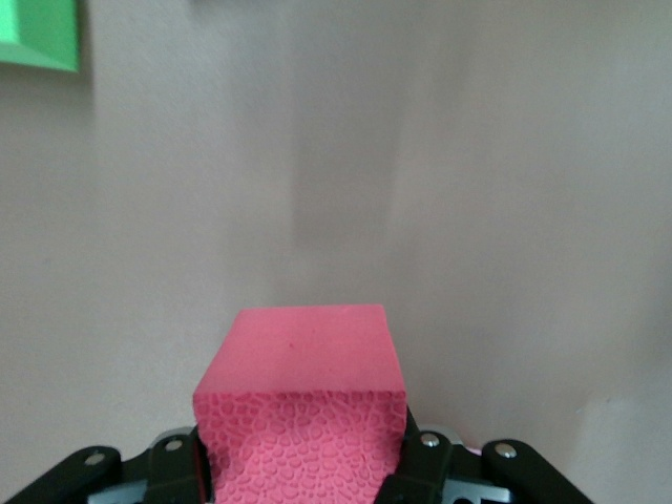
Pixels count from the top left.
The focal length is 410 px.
1. Which is nearest the camera out of the red block located at (301, 403) and the point at (379, 96)?
A) the point at (379, 96)
B) the red block located at (301, 403)
B)
2. How far into the scene is the point at (489, 123), counting from the camera?
A) 28.1 cm
B) 7.6 cm
C) 14.6 cm
A)
3. depth check: the point at (173, 404) vs the point at (653, 297), which is farther
A) the point at (173, 404)
B) the point at (653, 297)
B)
4. how far away is the point at (546, 374) from the camera in this shot
A) 80.9 cm
B) 33.9 cm
C) 52.3 cm
D) 21.9 cm
B)
5. How long would a straight line from the point at (127, 344) to the red block located at (301, 403) be?
A) 34.1 cm
B) 21.3 cm
C) 13.2 cm
B)
6. What distance is the point at (253, 152) from the camera at?
A) 25.8 cm
B) 41.0 cm
C) 103.3 cm
D) 65.1 cm
A)
